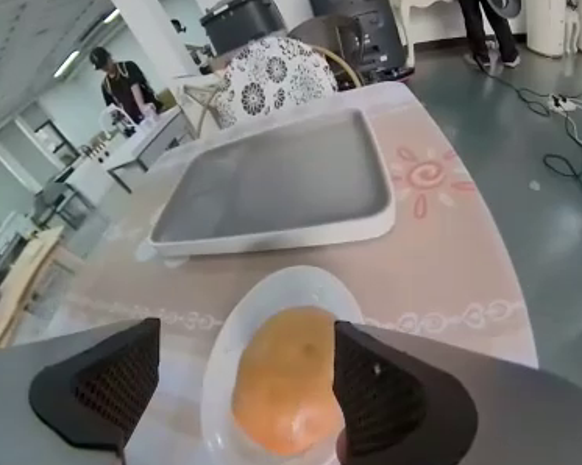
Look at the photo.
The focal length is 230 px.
[request] Where along the depth axis is point (397,319), counting from the camera?
[reply] 177 mm.
[request] If I'm looking through this camera, how far away is point (91,111)?
[reply] 3573 mm.
[request] Point (130,241) is how far from the camera?
[reply] 350 mm.
[request] Guess how far point (125,38) is from the lens.
[reply] 2881 mm.
[request] Is it more than 400 mm from the camera to point (203,258)? Return a boolean.
[reply] False
